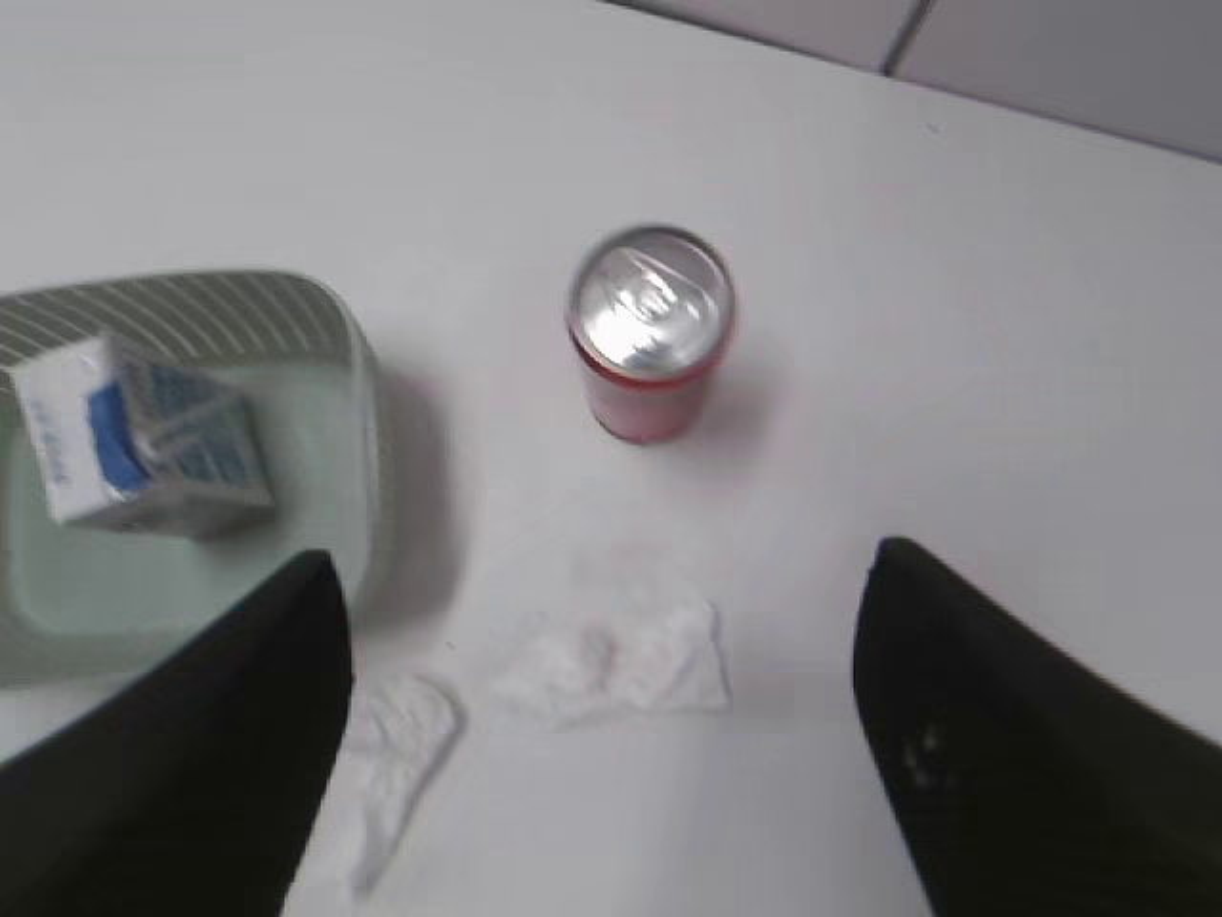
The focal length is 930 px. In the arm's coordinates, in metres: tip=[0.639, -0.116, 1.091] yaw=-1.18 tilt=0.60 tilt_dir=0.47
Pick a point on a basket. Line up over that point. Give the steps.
Basket: at (96, 602)
Where the gripper would land: (632, 592)
Offset right in the picture ≈ -0.246 m
Offset up in the picture ≈ 0.000 m
Picture right, in the arm's axes = (cos(yaw), sin(yaw)) = (cos(-1.18), sin(-1.18)) = (0.381, -0.925)
Picture up, in the arm's axes = (-sin(yaw), cos(yaw)) = (0.925, 0.381)
Move = offset right × picture right + offset up × picture up = -0.246 × (0.381, -0.925) + 0.000 × (0.925, 0.381) = (-0.094, 0.228) m
Target = tip + move = (0.639, -0.116) + (-0.094, 0.228) = (0.545, 0.112) m
Distance to move = √((-0.094)² + 0.228²) = 0.247 m
Lined up before moving (within 0.02 m)? 0.247 ≥ 0.02, so no
